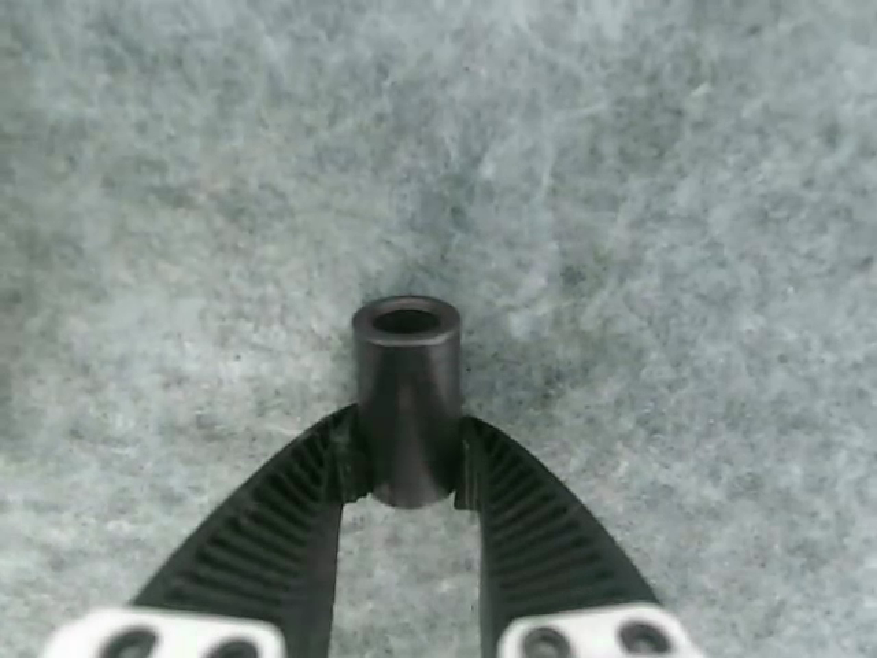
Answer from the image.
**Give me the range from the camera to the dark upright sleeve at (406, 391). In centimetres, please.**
10.4 cm.

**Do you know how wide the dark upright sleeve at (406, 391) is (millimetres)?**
19 mm.

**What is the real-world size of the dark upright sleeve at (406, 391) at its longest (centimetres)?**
3.9 cm.

